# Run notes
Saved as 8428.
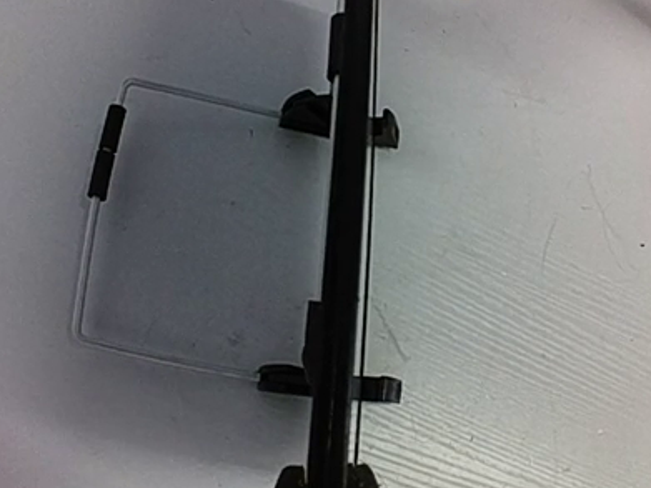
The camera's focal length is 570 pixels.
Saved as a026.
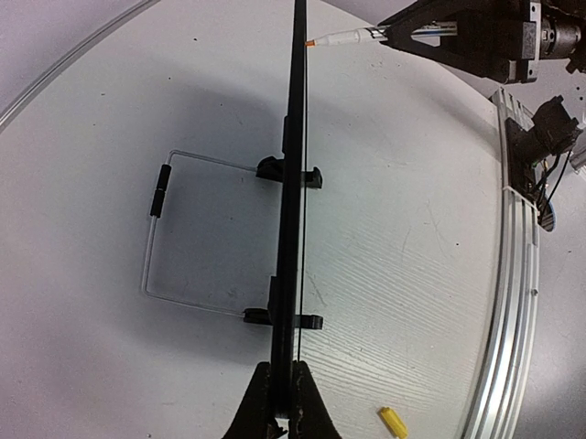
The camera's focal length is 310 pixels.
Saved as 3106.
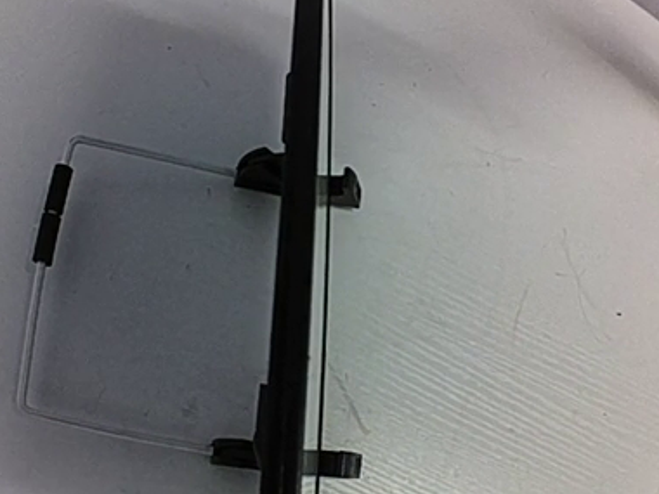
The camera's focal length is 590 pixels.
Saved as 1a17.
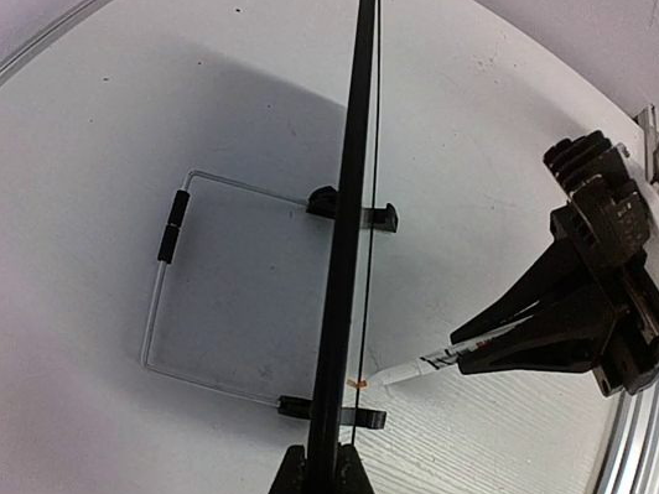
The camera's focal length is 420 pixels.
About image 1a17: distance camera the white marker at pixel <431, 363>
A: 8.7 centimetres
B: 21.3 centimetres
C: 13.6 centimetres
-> B
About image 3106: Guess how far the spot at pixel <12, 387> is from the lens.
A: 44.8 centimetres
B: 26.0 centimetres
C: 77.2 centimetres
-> B
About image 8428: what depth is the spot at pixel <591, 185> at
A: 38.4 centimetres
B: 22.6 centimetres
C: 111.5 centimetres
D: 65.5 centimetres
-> A
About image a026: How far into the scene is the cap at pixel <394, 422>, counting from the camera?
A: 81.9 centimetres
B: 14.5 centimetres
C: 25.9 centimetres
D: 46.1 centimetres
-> C
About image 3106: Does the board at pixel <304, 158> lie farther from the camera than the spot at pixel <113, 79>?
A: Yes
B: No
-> B
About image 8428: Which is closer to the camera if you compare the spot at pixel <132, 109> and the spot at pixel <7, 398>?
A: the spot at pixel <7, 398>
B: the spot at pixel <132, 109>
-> A
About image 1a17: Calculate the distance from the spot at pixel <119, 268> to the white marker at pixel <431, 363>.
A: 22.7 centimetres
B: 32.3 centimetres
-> A
